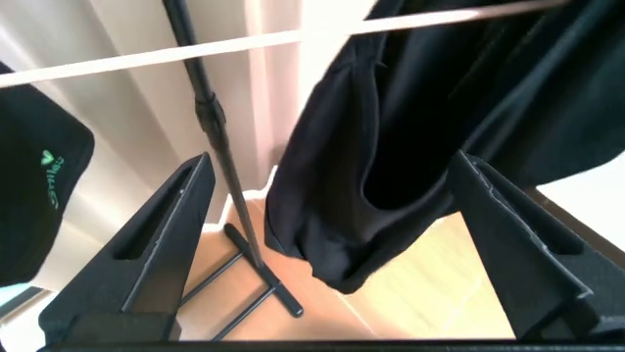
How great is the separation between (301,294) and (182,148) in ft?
2.13

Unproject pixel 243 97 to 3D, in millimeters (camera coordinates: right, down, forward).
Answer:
(-171, -193, 777)

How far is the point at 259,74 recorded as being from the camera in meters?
0.76

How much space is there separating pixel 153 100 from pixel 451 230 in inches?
45.65

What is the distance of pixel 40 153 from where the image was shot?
441mm

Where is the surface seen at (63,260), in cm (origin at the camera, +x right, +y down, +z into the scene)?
(-63.4, 21.4, 78.6)

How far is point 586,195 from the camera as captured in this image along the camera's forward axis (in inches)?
45.56

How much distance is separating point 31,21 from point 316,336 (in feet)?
3.44

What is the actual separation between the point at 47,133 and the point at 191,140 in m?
0.33

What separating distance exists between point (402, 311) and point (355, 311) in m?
0.17

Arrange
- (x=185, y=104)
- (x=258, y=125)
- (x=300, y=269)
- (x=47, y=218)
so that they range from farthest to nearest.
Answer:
(x=300, y=269), (x=258, y=125), (x=185, y=104), (x=47, y=218)

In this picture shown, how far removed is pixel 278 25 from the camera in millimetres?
685

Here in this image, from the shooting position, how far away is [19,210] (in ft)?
1.29

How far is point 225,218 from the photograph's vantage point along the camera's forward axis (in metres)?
1.20

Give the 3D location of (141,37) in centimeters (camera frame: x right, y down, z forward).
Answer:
(-29.8, -24.1, 54.2)

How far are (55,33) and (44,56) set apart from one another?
0.132 feet

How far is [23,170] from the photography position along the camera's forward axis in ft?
1.33

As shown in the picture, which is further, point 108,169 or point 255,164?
point 255,164

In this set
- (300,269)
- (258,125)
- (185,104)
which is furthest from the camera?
(300,269)

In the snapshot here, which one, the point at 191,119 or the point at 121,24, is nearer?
the point at 121,24

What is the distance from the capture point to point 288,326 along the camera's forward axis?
104.7cm

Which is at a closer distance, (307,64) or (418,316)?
(307,64)

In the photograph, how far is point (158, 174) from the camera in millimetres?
791
